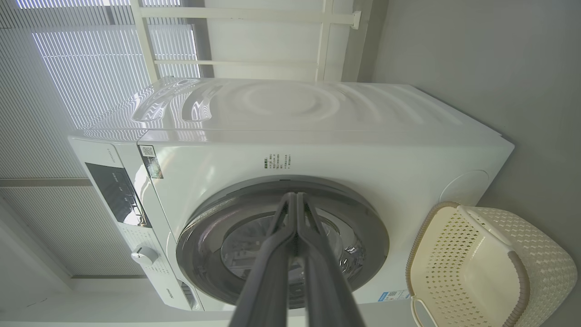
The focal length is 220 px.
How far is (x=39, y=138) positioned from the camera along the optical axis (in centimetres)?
122.1

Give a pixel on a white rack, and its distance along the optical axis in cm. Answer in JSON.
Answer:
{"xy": [249, 32], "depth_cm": 99.5}

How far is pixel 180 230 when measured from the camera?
0.46 m

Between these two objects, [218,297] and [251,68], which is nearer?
[218,297]

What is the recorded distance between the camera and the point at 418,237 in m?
0.49

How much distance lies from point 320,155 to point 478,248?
445mm

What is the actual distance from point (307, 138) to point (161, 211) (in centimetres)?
31.3

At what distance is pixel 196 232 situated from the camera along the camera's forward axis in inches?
16.24

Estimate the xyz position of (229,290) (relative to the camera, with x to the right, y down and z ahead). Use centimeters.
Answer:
(-14.7, 31.8, 55.4)

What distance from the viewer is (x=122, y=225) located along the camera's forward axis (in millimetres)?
462

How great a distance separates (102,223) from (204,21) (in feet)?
5.18

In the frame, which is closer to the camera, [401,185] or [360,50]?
[401,185]

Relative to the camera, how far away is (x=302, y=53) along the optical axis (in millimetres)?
1052

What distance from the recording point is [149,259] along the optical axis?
505mm

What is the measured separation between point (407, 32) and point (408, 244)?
0.71m

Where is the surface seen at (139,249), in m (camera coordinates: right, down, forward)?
(-0.334, 0.192, 0.494)

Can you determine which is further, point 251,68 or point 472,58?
point 251,68

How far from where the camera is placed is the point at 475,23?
1.621ft
